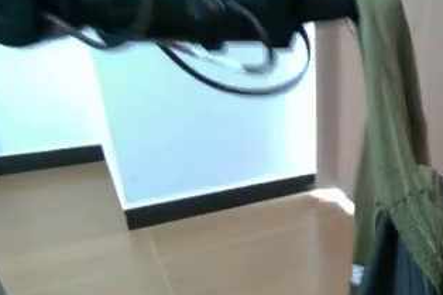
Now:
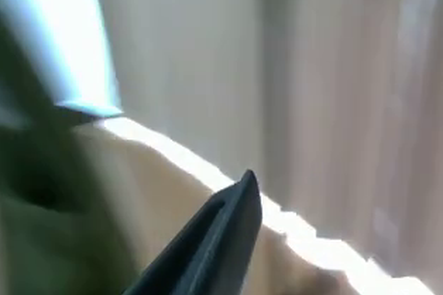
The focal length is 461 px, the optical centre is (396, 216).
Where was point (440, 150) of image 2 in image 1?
out of view
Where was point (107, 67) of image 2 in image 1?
[320, 141]
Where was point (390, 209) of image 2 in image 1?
out of view
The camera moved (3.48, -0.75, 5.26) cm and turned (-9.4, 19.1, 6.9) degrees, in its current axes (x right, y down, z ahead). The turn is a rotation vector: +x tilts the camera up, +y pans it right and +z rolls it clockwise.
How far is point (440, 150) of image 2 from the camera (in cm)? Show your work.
In image 1: out of view, so can't triangulate
Estimated depth ≈ 97.7 cm
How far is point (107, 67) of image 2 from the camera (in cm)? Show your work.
In image 1: (320, 141)
Lens distortion: too large to triangulate
Estimated depth ≈ 147.5 cm
